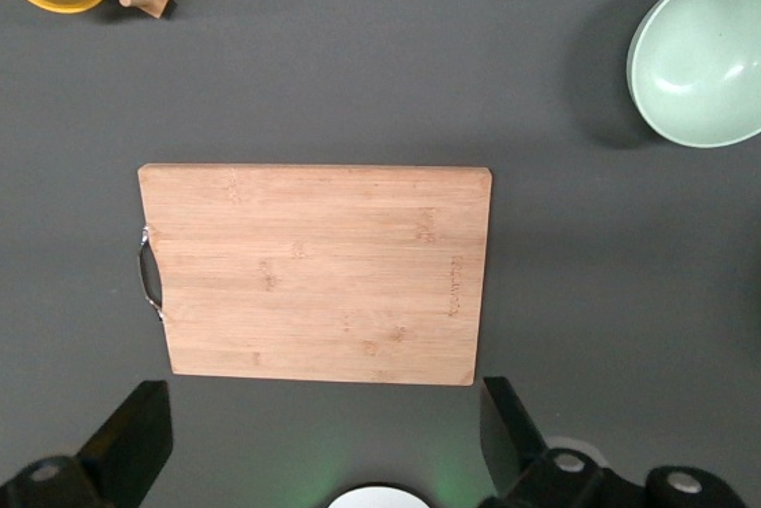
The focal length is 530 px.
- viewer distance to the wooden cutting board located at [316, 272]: 52.6 centimeters.
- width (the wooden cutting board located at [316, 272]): 32.5 centimeters.
